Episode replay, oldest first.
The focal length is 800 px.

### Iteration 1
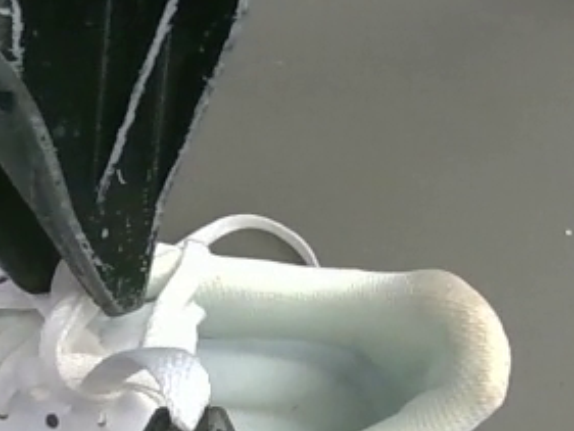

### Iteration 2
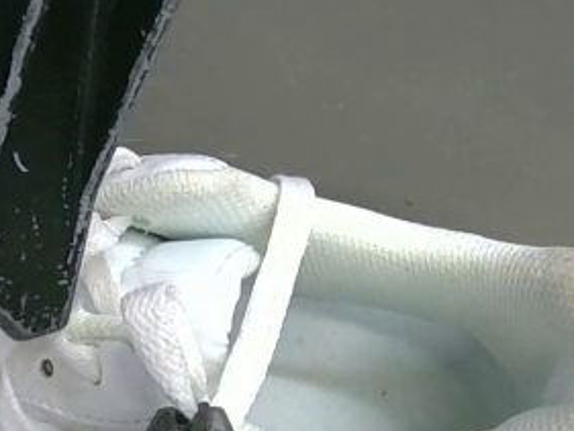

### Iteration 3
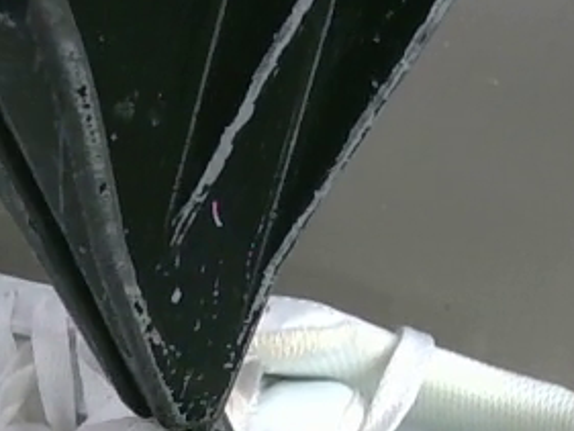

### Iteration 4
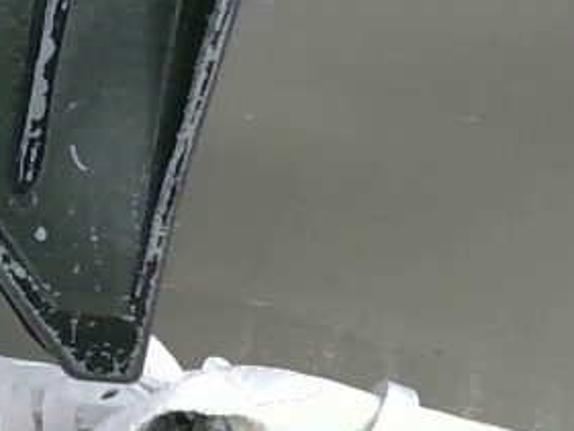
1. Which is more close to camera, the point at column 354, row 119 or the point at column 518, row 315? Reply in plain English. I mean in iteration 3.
Comparing the point at column 354, row 119 and the point at column 518, row 315, the smaller distance from the camera belongs to the point at column 354, row 119.
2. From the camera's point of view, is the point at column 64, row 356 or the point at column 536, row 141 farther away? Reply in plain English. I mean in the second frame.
Checking the point at column 536, row 141 against the point at column 64, row 356, the farther from the camera turns out to be the point at column 536, row 141.
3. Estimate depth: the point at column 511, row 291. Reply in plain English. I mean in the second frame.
The distance between the lens and the point at column 511, row 291 is 0.180 metres.
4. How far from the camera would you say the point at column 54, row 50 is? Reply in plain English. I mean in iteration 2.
The distance between the lens and the point at column 54, row 50 is 0.122 metres.
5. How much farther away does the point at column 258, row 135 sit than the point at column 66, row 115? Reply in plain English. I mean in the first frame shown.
Seen from the camera, the point at column 258, row 135 lies further off than the point at column 66, row 115 by about 0.229 metres.
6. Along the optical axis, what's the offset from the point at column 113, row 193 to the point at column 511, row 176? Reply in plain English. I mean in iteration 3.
Subtracting the depth of the point at column 113, row 193 from that of the point at column 511, row 176 gives 0.243 metres.
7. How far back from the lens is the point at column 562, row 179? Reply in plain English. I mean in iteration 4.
Judging by eye, the point at column 562, row 179 is 0.335 metres from the camera.
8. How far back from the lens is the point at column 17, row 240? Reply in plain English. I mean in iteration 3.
In camera coordinates, the point at column 17, row 240 has a depth of 0.279 metres.
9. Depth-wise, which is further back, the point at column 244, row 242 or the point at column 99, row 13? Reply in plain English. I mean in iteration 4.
When the point at column 244, row 242 and the point at column 99, row 13 are compared by camera distance, the farther is the point at column 244, row 242.
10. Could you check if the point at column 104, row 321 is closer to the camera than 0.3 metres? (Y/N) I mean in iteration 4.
Y
